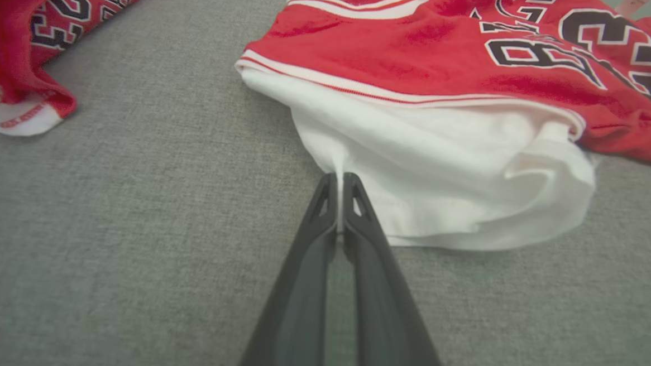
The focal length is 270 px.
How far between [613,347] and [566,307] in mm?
23

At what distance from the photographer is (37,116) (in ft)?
0.383

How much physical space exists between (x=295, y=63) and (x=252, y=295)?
0.365 ft

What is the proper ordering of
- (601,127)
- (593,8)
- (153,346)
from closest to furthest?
(153,346)
(601,127)
(593,8)

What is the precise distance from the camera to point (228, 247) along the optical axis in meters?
0.104

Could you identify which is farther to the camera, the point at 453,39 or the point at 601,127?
the point at 453,39

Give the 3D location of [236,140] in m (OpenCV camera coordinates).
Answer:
(-0.041, -0.020, 0.125)

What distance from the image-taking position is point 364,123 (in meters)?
0.111

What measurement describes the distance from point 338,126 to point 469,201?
0.061 metres

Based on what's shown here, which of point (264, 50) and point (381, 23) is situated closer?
point (264, 50)

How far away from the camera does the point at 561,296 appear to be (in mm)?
106

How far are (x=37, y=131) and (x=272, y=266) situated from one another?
121 mm

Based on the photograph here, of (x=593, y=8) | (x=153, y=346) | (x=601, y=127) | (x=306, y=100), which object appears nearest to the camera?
(x=153, y=346)

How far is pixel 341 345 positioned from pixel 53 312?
9.8 cm

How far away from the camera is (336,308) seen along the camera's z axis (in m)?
0.098

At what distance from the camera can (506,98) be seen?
0.420 ft

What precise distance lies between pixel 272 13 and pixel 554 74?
0.599ft

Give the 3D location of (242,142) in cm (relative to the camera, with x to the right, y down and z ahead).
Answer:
(-3.8, -1.9, 12.5)

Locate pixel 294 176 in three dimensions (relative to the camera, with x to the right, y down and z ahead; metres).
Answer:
(-0.013, -0.003, 0.119)

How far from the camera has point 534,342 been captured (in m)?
0.099

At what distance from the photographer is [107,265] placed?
9.7 centimetres

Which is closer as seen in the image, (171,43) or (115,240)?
(115,240)

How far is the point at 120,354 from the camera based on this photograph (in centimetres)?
8.8
